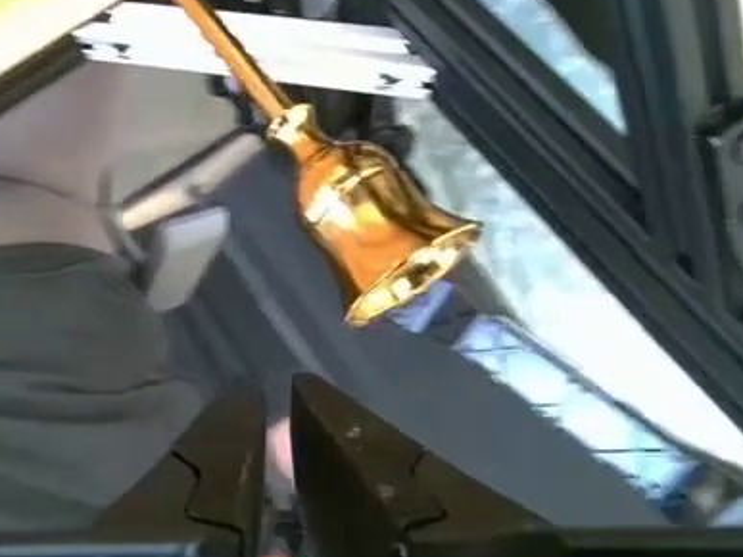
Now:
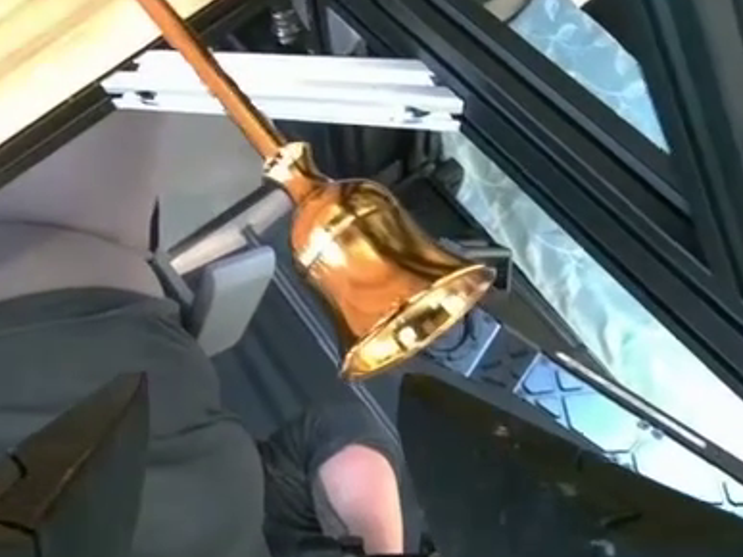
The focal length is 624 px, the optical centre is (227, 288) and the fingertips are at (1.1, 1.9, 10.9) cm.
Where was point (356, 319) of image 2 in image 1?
[361, 275]
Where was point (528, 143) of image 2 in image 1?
[494, 114]
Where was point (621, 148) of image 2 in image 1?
[578, 124]
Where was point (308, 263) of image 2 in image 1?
[314, 220]
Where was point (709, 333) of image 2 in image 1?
[646, 294]
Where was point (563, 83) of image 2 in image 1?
[529, 59]
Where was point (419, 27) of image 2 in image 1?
out of view
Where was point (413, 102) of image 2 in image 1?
[388, 69]
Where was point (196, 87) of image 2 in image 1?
[190, 44]
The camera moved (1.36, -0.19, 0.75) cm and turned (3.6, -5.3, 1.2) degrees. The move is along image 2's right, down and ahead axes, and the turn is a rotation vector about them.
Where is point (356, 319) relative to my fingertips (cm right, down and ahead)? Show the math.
Match in image 1: (361, 275)
Lens distortion: small
Corrected for the turn = (361, 275) rotated by (-3.6, 5.3, -1.2) degrees = (423, 311)
Shift in x = 423 - 356 = 67 px
Pixels from centre = 423 - 227 = 196 px
Depth = (focal length × move right - pixels from centre × move ahead) / shift = (624 × 1.36 - 196 × 0.75) / 67 = (848.64 - 147) / 67 = 701.64 / 67 = 10.5 cm
Right of the camera = (x - centre x) × depth / focal length = (356 - 227) × 10.5 / 624 = 2.2 cm
Down from the camera = (y - centre y) × depth / focal length = (319 - 288) × 10.5 / 624 = 0.5 cm
Offset = (right, down, depth) - fingertips = (2.2, 0.5, 10.5) - (1.1, 1.9, 10.9) = (1.1, -1.4, -0.4) cm
Between the fingers? maybe
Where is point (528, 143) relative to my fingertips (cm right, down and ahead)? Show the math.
Match in image 1: (494, 114)
Lens distortion: small
Corrected for the turn = (494, 114) rotated by (-3.6, 5.3, -1.2) degrees = (557, 143)
Shift in x = 557 - 528 = 29 px
Pixels from centre = 557 - 227 = 330 px
Depth = (focal length × move right - pixels from centre × move ahead) / shift = (624 × 1.36 - 330 × 0.75) / 29 = (848.64 - 247.5) / 29 = 601.14 / 29 = 20.7 cm
Right of the camera = (x - centre x) × depth / focal length = (528 - 227) × 20.7 / 624 = 10.0 cm
Down from the camera = (y - centre y) × depth / focal length = (143 - 288) × 20.7 / 624 = -4.8 cm
Offset = (right, down, depth) - fingertips = (10.0, -4.8, 20.7) - (1.1, 1.9, 10.9) = (8.9, -6.7, 9.8) cm
Between the fingers? no
